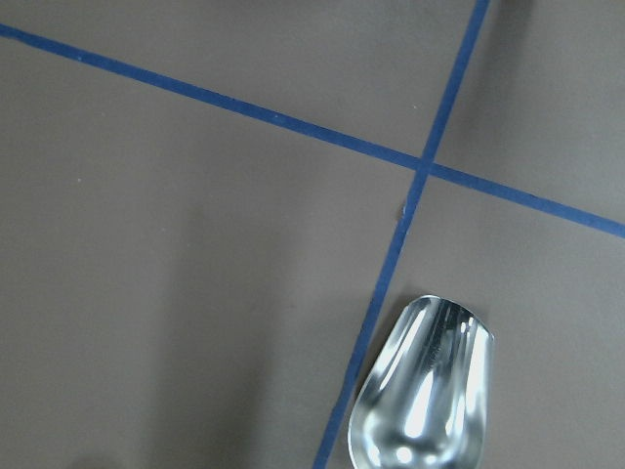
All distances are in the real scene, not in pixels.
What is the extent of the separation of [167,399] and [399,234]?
23.1cm

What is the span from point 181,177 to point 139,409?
0.634ft

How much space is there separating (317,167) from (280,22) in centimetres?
11.6

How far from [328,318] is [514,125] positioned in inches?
8.20

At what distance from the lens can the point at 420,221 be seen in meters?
0.355

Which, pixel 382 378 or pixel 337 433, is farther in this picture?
pixel 337 433

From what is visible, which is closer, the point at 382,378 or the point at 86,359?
the point at 382,378

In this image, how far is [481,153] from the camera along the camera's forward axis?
0.351 metres

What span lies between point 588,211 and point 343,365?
226 mm

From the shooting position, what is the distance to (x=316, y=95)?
353mm

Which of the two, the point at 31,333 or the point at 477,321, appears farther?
the point at 31,333

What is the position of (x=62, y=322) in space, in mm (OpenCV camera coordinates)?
(-206, 74, 369)

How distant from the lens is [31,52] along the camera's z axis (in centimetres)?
36.0

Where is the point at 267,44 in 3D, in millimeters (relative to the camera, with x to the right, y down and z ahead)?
(-36, -147, 353)

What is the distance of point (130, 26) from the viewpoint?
35.6cm

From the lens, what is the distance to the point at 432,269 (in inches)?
14.03

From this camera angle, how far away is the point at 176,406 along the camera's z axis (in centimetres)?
36.9

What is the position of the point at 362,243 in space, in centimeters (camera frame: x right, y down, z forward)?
(3.9, 0.8, 35.7)

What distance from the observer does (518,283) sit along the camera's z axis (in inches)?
13.95

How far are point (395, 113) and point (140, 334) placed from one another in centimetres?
27.0

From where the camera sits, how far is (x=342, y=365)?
0.362m
